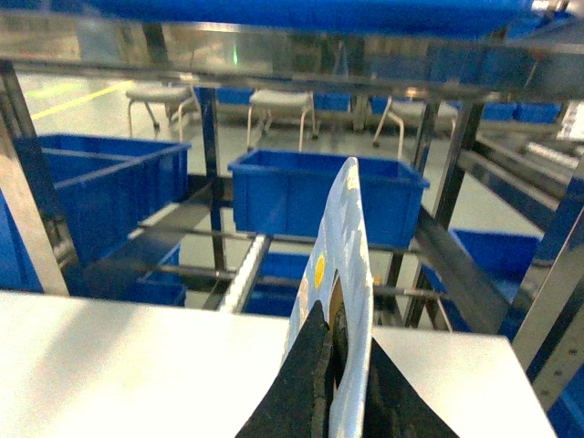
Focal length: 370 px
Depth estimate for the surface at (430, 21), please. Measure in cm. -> 31.2
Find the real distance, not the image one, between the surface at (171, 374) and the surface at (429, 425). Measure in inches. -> 15.9
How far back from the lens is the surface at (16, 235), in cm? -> 55.4
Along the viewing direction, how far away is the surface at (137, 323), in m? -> 0.465
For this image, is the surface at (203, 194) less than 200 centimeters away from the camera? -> yes
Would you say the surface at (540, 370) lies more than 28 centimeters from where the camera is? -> yes
